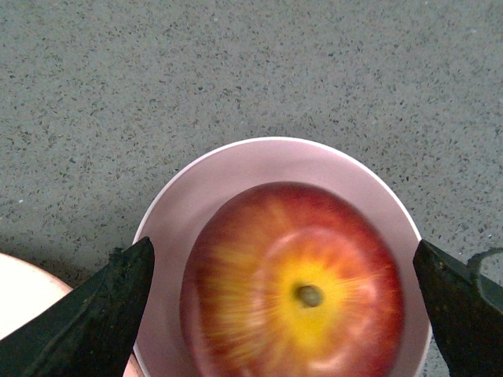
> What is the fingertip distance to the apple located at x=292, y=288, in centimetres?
The fingertips are 1.6 cm from the apple located at x=292, y=288.
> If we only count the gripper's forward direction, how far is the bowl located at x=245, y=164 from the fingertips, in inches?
That'd be 2.1 in.
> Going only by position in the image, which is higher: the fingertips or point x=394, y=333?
In the image, the fingertips appear higher than point x=394, y=333.
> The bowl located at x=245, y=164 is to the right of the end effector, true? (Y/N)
N.
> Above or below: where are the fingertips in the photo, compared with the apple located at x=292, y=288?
The fingertips appear above the apple located at x=292, y=288 in the photo.
